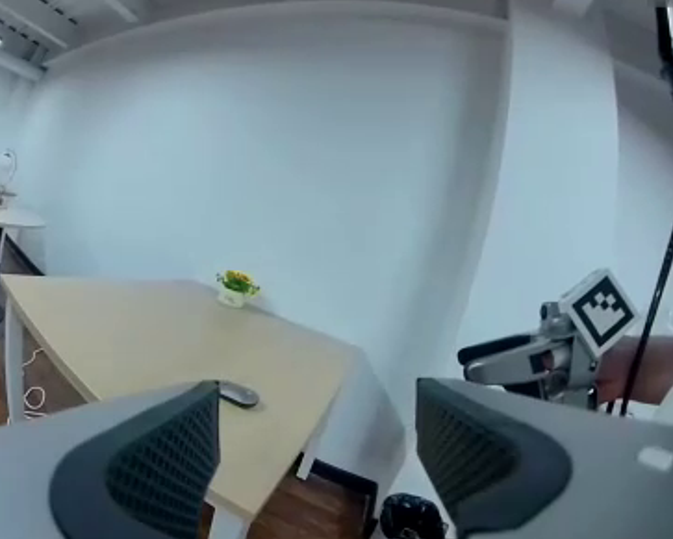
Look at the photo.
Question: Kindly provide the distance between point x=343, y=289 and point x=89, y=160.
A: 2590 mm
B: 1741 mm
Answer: A

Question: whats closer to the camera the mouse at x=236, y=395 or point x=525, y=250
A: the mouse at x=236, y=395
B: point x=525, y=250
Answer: A

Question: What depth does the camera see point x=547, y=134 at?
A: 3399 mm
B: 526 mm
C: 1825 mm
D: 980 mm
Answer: D

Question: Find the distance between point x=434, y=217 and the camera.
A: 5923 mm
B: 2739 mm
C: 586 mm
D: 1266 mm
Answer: D

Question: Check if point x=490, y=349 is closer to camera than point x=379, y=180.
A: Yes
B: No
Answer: A

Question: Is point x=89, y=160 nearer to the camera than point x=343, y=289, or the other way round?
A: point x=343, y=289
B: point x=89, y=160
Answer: A

